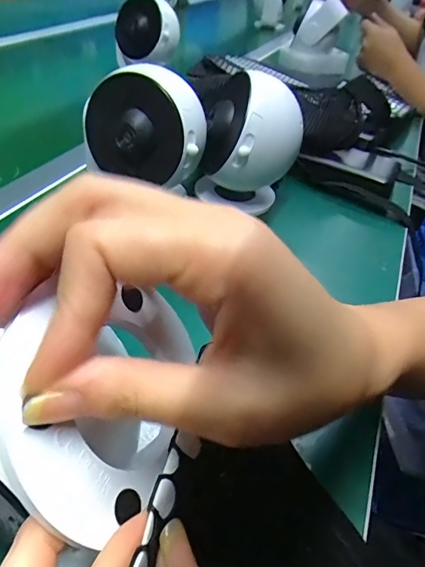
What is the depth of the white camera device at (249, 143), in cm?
40.7
